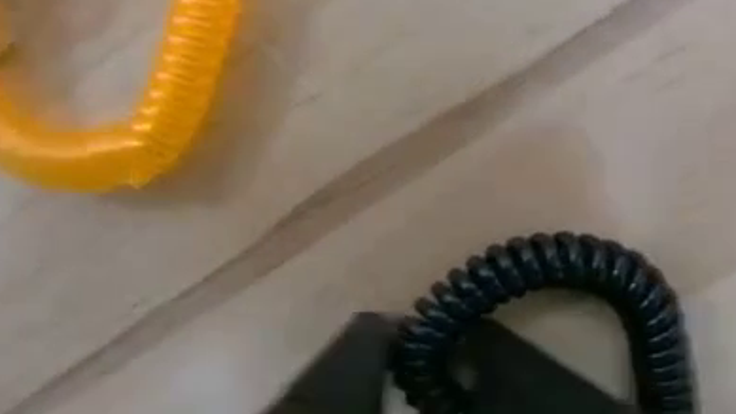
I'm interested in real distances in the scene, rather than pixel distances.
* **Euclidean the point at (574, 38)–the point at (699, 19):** 0.7 in.
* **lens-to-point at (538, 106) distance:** 3.7 in.
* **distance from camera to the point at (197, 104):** 3.7 in.
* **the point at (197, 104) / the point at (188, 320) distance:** 1.5 in.
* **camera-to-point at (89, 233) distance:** 4.1 in.
